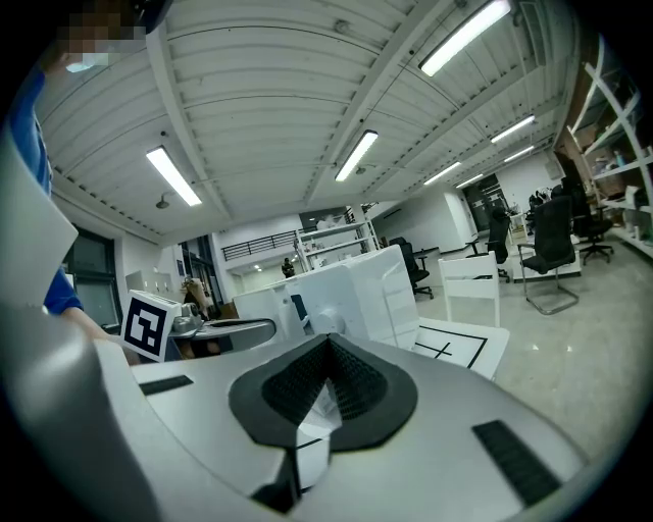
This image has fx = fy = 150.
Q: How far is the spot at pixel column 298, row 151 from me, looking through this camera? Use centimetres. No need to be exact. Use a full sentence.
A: Looking through the camera, the spot at pixel column 298, row 151 is about 216 cm away.
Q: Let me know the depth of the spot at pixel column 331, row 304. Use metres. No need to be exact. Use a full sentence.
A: From where the picture was taken, the spot at pixel column 331, row 304 is about 0.20 m away.
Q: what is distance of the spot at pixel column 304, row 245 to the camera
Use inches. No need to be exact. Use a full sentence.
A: The spot at pixel column 304, row 245 lies at roughly 133 in from the camera.
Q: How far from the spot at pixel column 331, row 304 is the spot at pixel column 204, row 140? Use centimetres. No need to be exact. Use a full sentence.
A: Taking depth into account, the spot at pixel column 204, row 140 and the spot at pixel column 331, row 304 are 240 cm apart.
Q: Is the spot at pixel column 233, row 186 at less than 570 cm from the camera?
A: yep
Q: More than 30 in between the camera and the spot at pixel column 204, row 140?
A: yep
